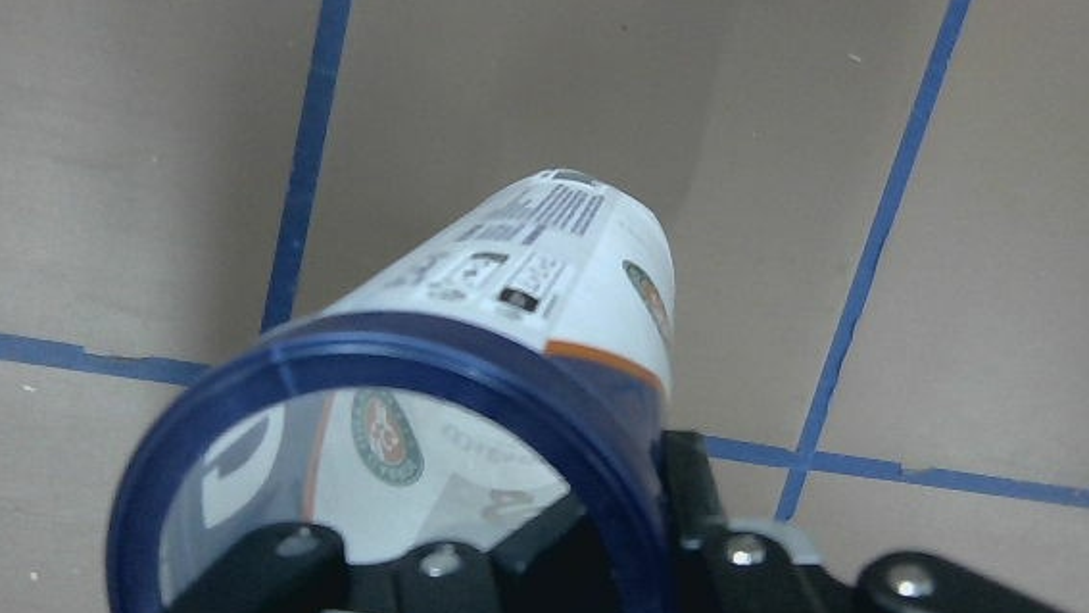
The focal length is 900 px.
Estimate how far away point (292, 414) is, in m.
0.173
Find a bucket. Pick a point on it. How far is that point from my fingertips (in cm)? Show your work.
Where the fingertips would meet: pixel (648, 484), depth ≈ 15.9 cm
Bucket: pixel (488, 379), depth ≈ 12.5 cm
Ahead = object depth - fingertip depth = 12.5 - 15.9 = -3.4 cm
Right of the fingertips ≈ -2.5 cm
Down from the fingertips ≈ -2.3 cm
Straight-line distance = √(ahead² + right² + down²) = √((-3.4)² + (-2.5)² + (-2.3)²) = 4.8 cm
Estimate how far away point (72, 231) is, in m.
0.316
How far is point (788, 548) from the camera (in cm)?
11.6
